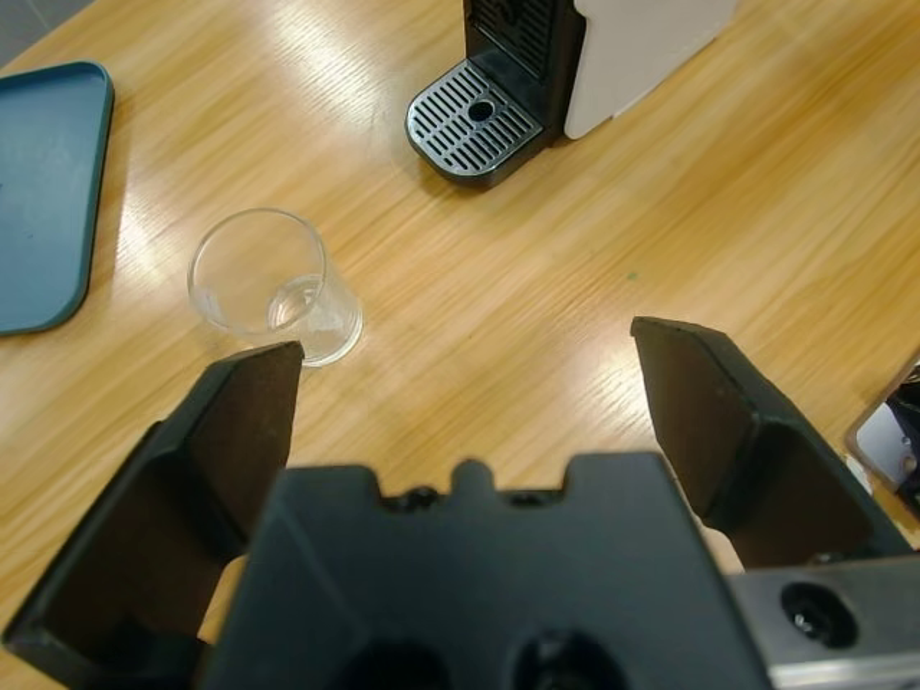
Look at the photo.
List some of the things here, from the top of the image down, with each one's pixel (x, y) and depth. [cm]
black and silver object: [532, 74], 27.4 cm
blue tray: [55, 121], 34.5 cm
clear glass cup: [260, 276], 27.8 cm
black and silver object: [755, 559], 8.0 cm

